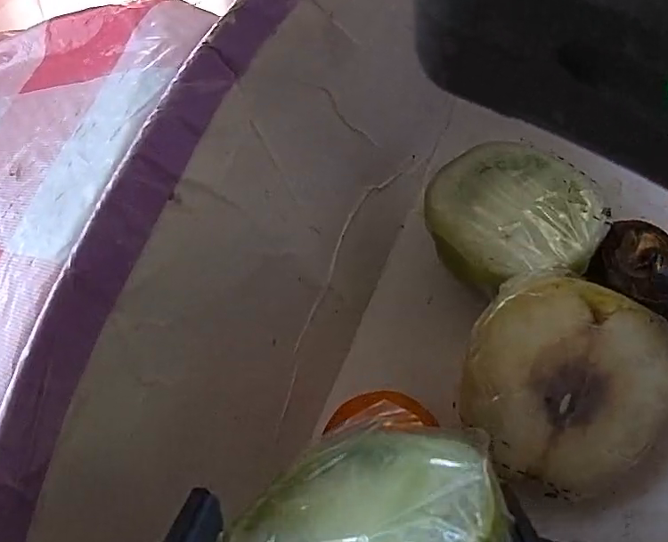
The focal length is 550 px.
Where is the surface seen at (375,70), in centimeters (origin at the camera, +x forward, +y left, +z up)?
(18.4, -1.4, 7.1)

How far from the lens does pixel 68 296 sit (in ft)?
0.320

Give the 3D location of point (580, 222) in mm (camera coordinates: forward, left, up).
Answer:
(159, -76, 17)

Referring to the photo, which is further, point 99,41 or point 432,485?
point 99,41

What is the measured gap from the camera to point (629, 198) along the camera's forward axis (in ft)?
0.639

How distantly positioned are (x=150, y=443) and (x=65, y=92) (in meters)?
0.107

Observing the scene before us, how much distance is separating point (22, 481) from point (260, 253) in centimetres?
8.6

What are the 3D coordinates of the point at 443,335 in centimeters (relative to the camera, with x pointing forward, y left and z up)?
(18.9, -3.9, -2.2)

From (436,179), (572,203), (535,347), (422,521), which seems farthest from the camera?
(436,179)

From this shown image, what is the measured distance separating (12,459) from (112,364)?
1.16 inches

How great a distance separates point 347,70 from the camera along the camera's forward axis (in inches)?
6.74

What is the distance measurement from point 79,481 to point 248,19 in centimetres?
11.9

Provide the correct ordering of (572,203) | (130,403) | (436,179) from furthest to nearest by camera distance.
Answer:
1. (436,179)
2. (572,203)
3. (130,403)

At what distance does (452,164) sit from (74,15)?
146 millimetres

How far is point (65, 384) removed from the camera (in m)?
0.096

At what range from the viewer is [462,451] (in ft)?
0.312

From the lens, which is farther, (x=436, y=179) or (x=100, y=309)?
(x=436, y=179)

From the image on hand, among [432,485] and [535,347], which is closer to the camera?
[432,485]

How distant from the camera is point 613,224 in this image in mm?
172

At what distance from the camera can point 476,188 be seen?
0.581ft

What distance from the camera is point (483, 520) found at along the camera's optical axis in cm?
8.5

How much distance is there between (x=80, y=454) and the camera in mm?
99

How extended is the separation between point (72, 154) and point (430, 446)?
11.0cm
